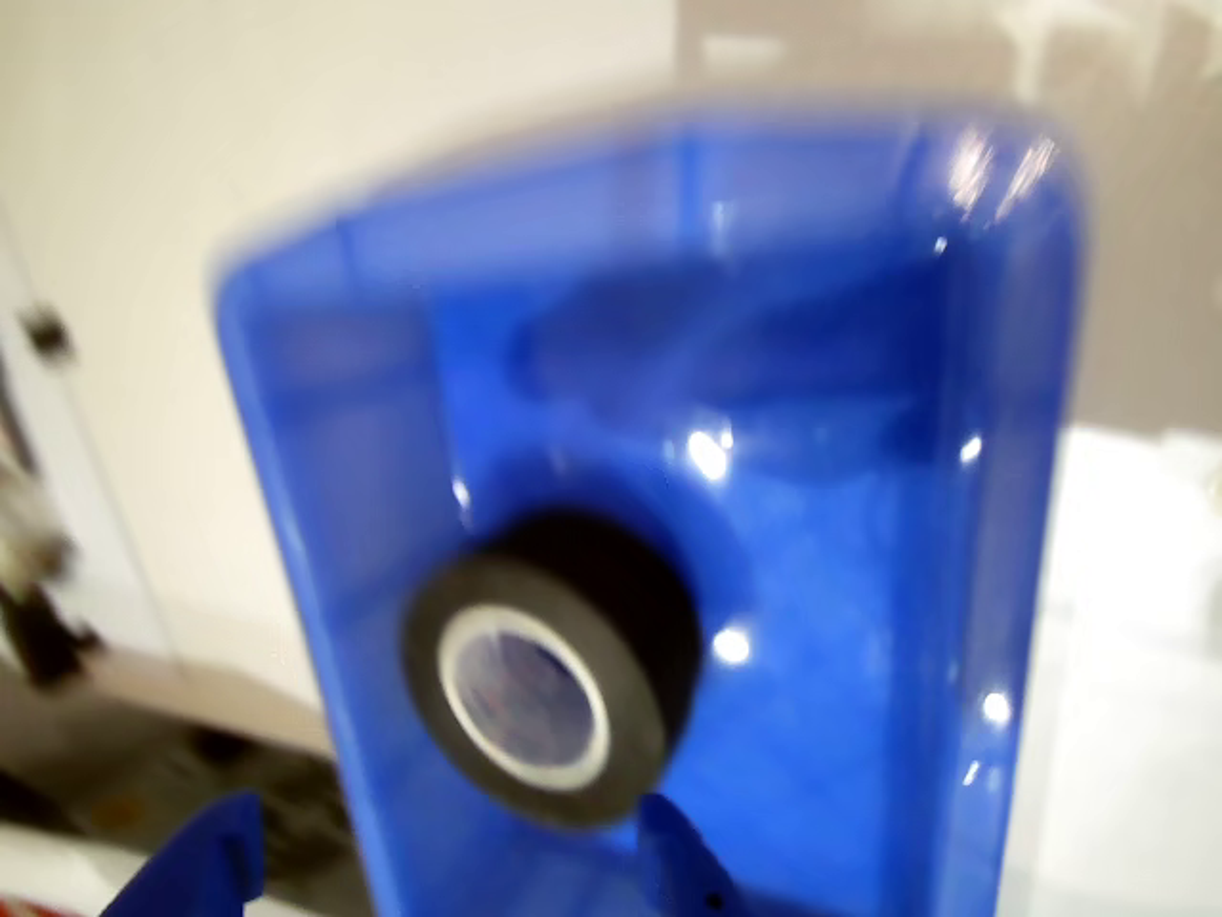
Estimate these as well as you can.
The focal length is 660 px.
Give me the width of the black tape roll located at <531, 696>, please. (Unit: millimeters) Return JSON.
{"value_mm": 81}
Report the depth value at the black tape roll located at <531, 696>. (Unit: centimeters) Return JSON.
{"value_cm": 17.6}
